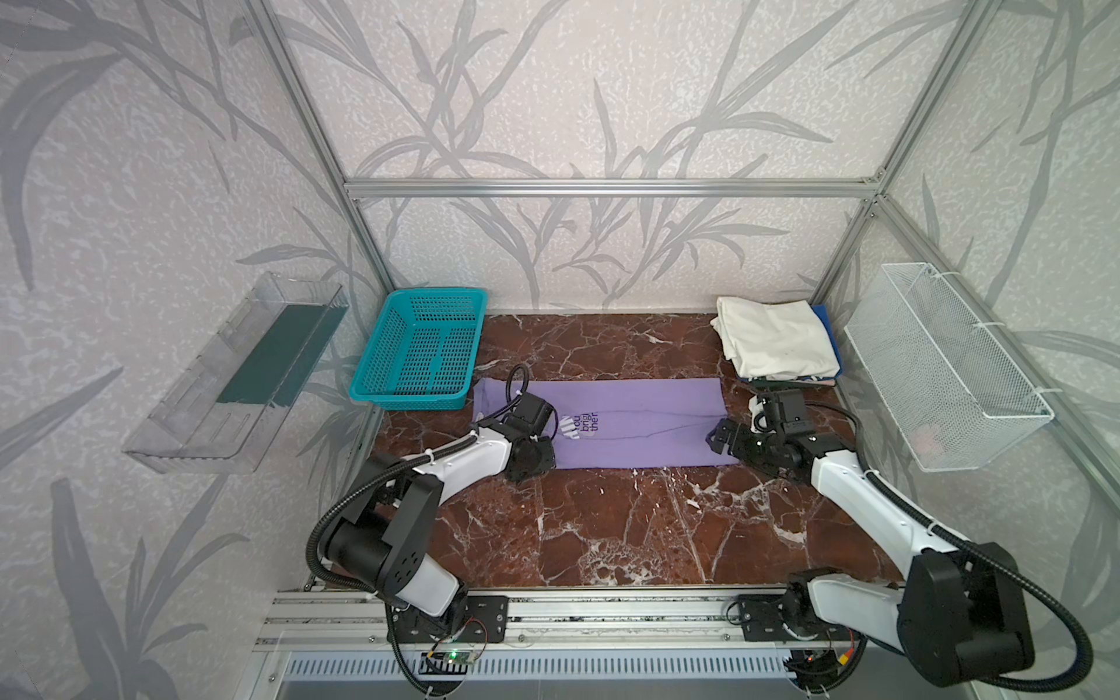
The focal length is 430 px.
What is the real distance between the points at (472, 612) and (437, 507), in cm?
38.8
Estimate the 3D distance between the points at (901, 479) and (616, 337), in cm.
72.9
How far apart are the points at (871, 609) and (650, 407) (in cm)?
57.2
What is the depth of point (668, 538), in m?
0.843
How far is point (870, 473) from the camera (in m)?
0.539
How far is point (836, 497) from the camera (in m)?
0.567
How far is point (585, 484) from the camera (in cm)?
91.5
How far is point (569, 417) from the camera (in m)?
1.022
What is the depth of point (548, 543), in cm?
83.8
